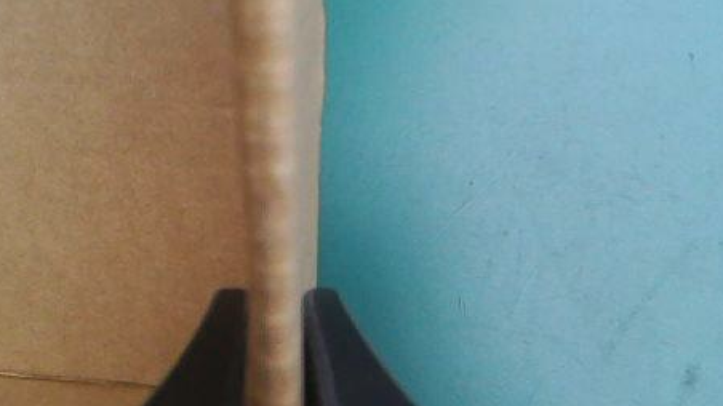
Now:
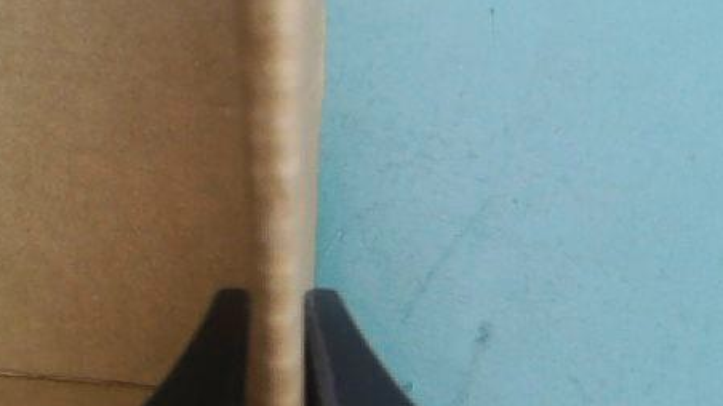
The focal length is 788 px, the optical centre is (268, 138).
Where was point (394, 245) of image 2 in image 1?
[592, 284]
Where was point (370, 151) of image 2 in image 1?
[564, 191]
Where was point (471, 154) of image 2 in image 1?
[671, 196]
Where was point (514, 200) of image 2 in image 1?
[719, 243]
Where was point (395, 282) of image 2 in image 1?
[595, 320]
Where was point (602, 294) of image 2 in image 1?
out of view
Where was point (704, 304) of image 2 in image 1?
out of view
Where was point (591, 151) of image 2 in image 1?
out of view
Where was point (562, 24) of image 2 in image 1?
out of view
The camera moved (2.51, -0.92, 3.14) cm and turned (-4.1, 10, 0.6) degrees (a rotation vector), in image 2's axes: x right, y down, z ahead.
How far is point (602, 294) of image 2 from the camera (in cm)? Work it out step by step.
Match in image 1: out of view, so can't triangulate
Depth by eye ≈ 33.3 cm
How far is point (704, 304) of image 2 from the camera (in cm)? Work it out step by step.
Match in image 1: out of view, so can't triangulate
Depth by eye ≈ 33.0 cm
